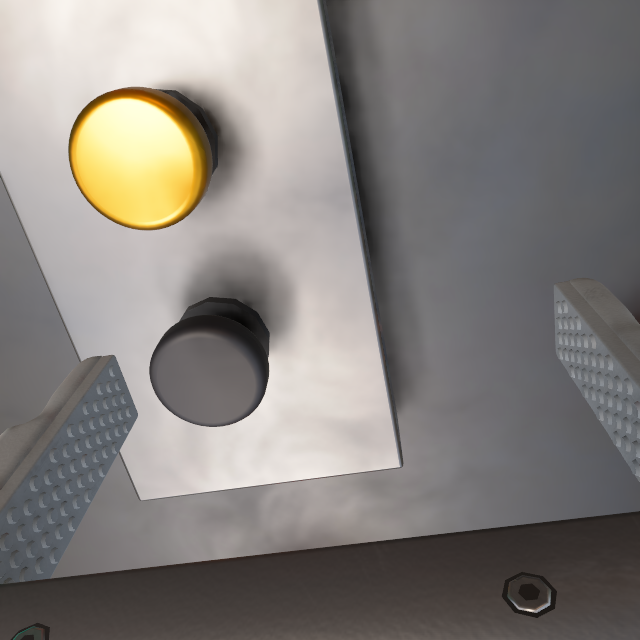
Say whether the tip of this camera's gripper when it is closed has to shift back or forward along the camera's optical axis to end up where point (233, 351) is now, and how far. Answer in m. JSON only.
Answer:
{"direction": "forward", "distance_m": 0.059}

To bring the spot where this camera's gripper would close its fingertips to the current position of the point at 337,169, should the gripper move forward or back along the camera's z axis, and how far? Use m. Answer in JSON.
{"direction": "forward", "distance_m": 0.062}

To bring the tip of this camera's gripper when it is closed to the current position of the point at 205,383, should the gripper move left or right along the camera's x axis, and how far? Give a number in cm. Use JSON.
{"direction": "left", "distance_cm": 4.5}

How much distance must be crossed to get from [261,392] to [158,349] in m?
0.040

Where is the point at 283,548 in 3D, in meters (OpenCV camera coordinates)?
(-0.022, 0.136, 0.353)

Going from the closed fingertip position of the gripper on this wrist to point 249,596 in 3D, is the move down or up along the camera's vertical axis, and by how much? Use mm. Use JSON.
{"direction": "down", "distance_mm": 20}

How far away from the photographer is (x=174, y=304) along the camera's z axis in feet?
0.791

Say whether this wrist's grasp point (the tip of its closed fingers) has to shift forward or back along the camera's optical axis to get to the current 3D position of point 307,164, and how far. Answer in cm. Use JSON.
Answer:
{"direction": "forward", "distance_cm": 6.2}

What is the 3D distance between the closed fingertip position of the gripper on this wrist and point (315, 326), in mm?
91

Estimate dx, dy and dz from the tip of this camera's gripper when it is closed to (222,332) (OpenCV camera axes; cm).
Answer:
(-3.7, -0.4, 5.8)

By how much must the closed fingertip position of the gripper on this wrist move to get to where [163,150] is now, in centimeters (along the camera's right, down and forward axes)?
(-5.1, -6.0, 2.9)

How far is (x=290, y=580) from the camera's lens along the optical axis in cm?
6.1

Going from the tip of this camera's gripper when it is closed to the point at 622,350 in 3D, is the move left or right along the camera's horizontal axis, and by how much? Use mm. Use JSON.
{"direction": "right", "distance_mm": 53}

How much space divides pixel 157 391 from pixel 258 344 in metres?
0.042

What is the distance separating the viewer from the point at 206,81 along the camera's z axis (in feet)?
0.667

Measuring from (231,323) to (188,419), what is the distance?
1.64 inches

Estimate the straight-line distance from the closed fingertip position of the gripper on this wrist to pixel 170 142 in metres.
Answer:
0.084

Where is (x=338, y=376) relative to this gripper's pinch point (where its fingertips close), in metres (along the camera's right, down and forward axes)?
(0.005, 0.016, 0.100)

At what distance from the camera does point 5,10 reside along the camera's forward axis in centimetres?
19.6

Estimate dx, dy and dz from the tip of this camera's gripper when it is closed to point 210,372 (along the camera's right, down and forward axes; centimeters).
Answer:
(-4.3, 1.1, 6.3)
